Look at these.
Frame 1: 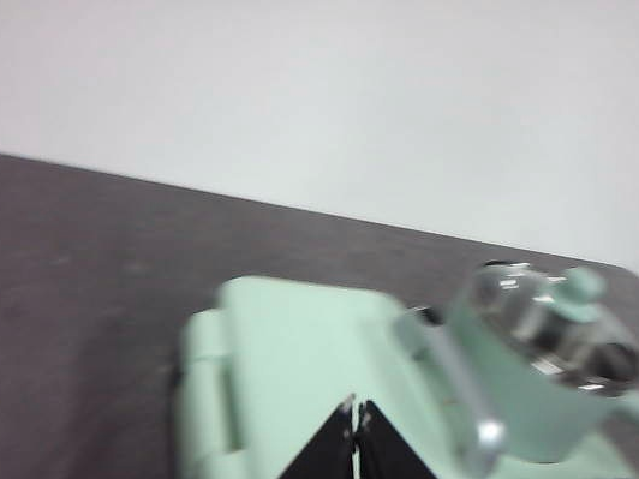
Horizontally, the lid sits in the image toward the right.
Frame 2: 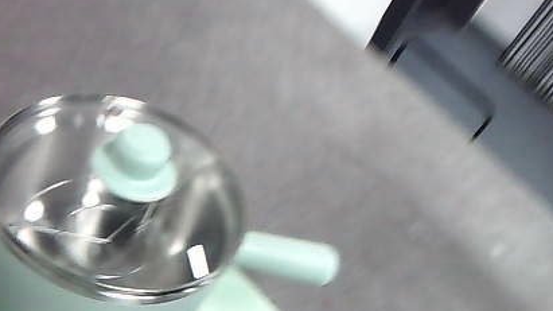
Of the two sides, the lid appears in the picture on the left.
